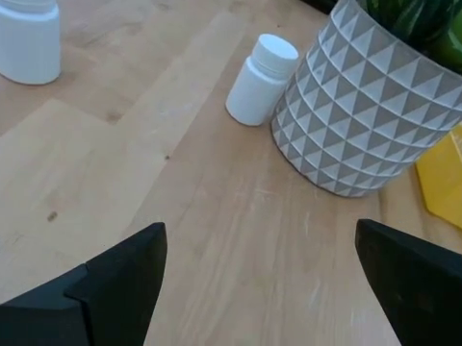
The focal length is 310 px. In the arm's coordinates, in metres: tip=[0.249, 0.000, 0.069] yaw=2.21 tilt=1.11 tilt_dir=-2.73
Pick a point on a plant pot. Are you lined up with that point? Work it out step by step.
Plant pot: at (372, 104)
Where the gripper would land if lowered straight down: (188, 304)
Offset right in the picture ~ 0.092 m
Offset up in the picture ~ 0.116 m
Picture right, in the arm's axes = (cos(yaw), sin(yaw)) = (cos(2.21), sin(2.21)) = (-0.597, 0.803)
Picture up, in the arm's axes = (-sin(yaw), cos(yaw)) = (-0.803, -0.597)
Move = offset right * picture right + offset up * picture up = 0.092 * (-0.597, 0.803) + 0.116 * (-0.803, -0.597) = (-0.148, 0.005) m
Target = tip + move = (0.249, 0.000) + (-0.148, 0.005) = (0.101, 0.005) m
Distance to move = sqrt((-0.148)**2 + 0.005**2) = 0.148 m
Lined up (within 0.02 m)? 0.148 >= 0.02, so no
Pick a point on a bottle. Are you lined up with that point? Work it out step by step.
Bottle: at (269, 65)
Where the gripper would land if lowered straight down: (188, 304)
Offset right in the picture ~ 0.031 m
Offset up in the picture ~ 0.166 m
Picture right, in the arm's axes = (cos(yaw), sin(yaw)) = (cos(2.21), sin(2.21)) = (-0.597, 0.803)
Picture up, in the arm's axes = (-sin(yaw), cos(yaw)) = (-0.803, -0.597)
Move = offset right * picture right + offset up * picture up = 0.031 * (-0.597, 0.803) + 0.166 * (-0.803, -0.597) = (-0.152, -0.074) m
Target = tip + move = (0.249, 0.000) + (-0.152, -0.074) = (0.097, -0.074) m
Distance to move = sqrt((-0.152)**2 + (-0.074)**2) = 0.169 m
Lined up (within 0.02 m)? 0.169 >= 0.02, so no
